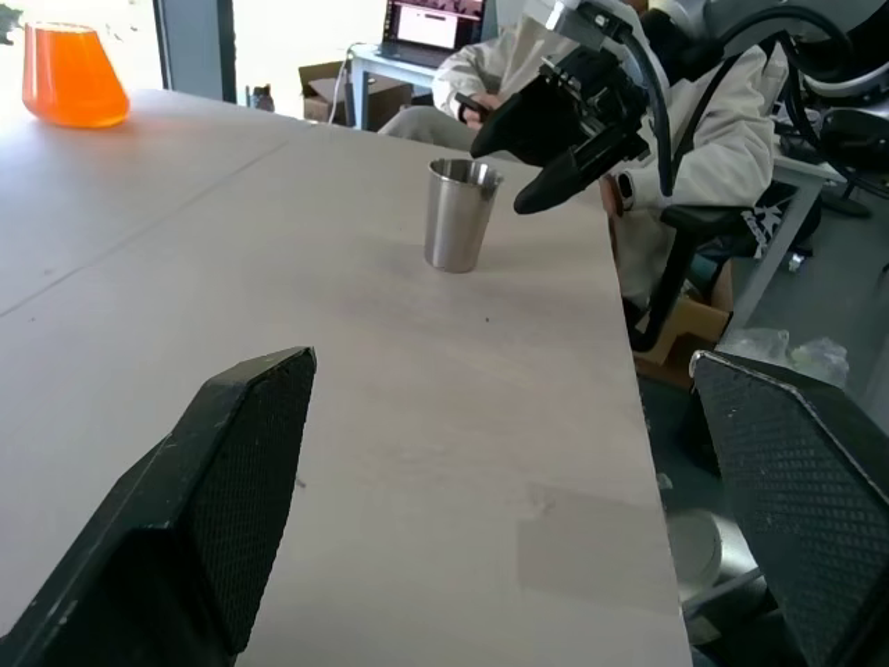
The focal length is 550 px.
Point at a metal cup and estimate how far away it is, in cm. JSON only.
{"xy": [464, 186], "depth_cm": 38.1}
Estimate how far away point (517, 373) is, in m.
0.327
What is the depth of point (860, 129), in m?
0.331
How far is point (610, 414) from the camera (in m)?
0.310
